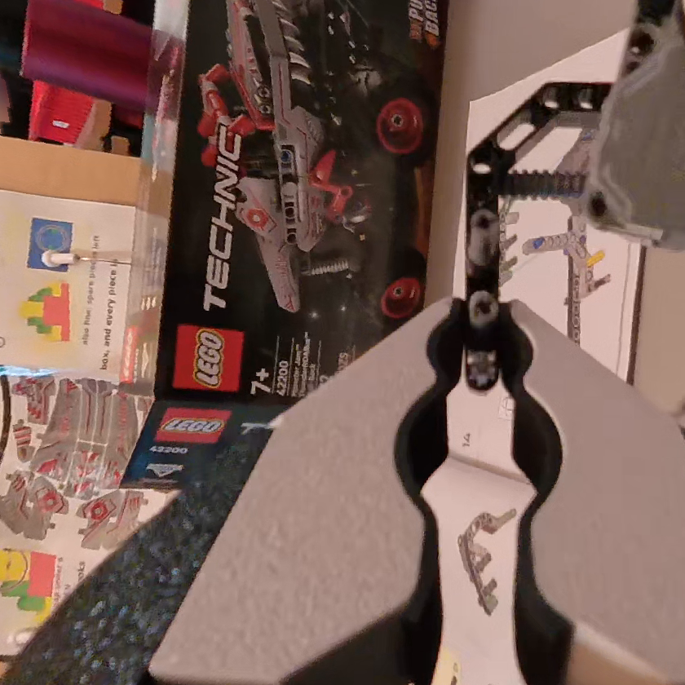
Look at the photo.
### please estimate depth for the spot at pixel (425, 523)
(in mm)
About 79 millimeters.

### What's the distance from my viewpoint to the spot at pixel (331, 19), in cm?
About 36.4 centimeters.

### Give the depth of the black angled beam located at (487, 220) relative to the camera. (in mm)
About 141 millimeters.

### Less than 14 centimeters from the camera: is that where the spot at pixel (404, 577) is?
Yes.

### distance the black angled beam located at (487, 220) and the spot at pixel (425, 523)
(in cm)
About 8.2 centimeters.

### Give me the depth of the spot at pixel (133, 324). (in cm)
About 38.1 centimeters.

